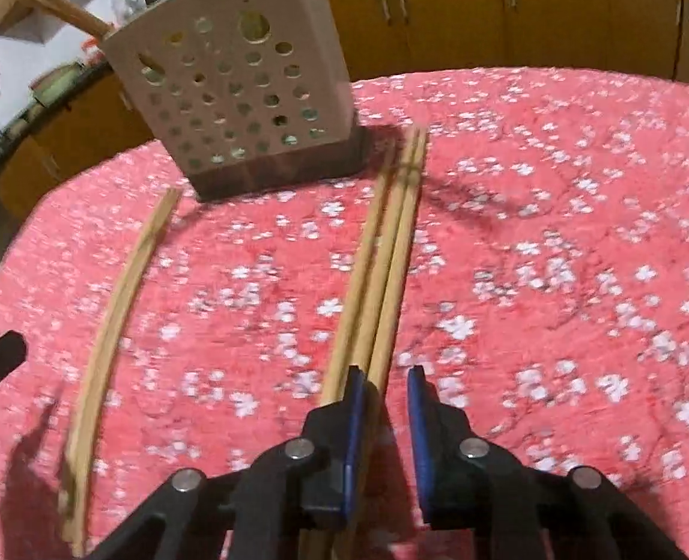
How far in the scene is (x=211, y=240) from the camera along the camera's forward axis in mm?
221

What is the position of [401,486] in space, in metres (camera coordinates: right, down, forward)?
(0.018, 0.069, 0.109)

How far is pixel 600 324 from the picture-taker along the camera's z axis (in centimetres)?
12.0

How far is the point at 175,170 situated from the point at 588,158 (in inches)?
13.06

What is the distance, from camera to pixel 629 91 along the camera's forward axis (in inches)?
8.71

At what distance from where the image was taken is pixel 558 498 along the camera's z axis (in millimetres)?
57

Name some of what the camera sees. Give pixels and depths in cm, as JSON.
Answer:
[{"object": "holder", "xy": [243, 83], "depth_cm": 17.8}]

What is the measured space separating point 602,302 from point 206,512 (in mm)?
155

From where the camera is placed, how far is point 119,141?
1.428 m

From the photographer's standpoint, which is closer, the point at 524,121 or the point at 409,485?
the point at 409,485

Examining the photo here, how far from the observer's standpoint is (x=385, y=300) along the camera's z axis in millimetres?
155

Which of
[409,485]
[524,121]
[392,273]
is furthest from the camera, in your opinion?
[524,121]

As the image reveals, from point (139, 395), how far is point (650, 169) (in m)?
0.321

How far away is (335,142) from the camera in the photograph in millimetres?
209

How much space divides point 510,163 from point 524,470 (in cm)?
17.9

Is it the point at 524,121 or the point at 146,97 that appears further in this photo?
the point at 524,121

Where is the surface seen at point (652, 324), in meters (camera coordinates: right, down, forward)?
(0.124, 0.018, 0.111)

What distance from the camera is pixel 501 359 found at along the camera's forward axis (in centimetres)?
12.6
